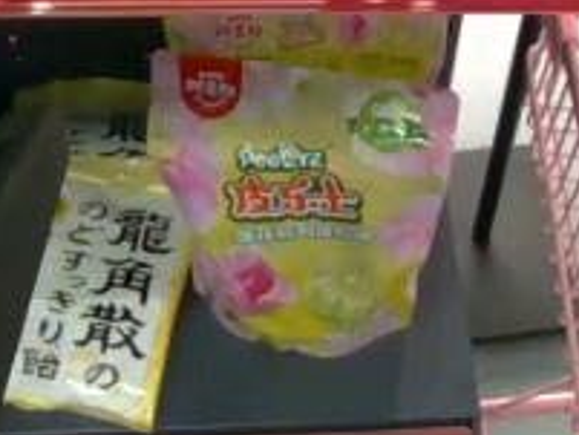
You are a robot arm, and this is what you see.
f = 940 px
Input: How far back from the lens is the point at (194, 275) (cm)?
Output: Depth: 64.3 cm.
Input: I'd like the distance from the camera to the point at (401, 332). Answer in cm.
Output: 64.1 cm from the camera.
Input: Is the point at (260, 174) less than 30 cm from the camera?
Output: No
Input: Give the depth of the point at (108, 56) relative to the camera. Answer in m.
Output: The point at (108, 56) sits about 0.733 m away.
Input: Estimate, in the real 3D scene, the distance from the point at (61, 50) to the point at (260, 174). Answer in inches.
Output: Close to 10.5 in.
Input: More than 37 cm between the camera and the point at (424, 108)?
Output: Yes
